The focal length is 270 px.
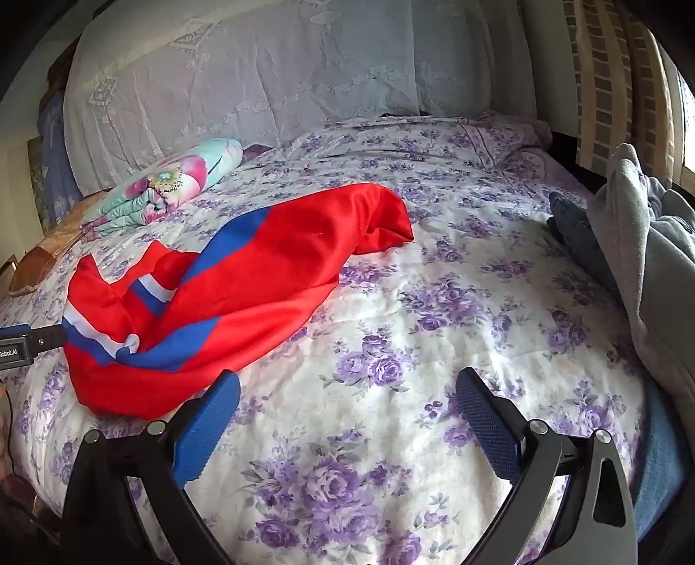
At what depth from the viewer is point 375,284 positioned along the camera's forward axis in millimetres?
235

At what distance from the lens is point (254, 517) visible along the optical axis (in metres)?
0.089

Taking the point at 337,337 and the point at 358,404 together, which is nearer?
the point at 358,404

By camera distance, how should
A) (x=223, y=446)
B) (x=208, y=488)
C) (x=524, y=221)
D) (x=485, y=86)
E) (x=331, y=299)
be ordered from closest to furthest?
(x=208, y=488)
(x=223, y=446)
(x=331, y=299)
(x=524, y=221)
(x=485, y=86)

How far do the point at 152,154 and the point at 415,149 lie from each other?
0.944 meters

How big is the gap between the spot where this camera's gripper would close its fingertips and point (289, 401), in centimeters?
4.6

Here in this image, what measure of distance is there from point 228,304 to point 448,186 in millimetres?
446

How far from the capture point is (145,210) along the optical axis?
450 millimetres

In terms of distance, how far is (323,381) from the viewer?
155 mm

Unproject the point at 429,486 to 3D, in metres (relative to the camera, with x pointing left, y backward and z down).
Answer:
(-0.039, -0.101, 0.092)

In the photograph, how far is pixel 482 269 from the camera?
0.796 feet

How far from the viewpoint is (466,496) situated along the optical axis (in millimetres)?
92

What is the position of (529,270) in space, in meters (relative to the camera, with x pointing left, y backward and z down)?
(-0.188, -0.233, -0.026)

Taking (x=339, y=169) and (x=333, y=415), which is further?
(x=339, y=169)

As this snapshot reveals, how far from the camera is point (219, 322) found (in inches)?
6.06

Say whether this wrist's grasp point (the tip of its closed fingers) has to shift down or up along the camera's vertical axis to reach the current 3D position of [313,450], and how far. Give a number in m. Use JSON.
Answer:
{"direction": "down", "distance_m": 0.043}

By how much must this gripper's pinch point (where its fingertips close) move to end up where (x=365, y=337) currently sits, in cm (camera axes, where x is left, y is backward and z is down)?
(-1.0, -5.4, -0.8)

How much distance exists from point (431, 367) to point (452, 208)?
0.295m

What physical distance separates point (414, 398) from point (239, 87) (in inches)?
37.53

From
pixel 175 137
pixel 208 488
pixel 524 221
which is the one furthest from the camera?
pixel 175 137

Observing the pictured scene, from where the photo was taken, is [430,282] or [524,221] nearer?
[430,282]

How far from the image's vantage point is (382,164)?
578 millimetres

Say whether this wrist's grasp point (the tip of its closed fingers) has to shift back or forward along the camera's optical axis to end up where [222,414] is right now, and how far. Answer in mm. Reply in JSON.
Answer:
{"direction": "back", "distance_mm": 42}

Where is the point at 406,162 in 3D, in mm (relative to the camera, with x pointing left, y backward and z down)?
(-139, -580, -322)

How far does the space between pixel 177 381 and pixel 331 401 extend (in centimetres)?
9.2

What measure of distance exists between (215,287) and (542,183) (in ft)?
2.268

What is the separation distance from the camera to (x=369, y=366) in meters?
0.163
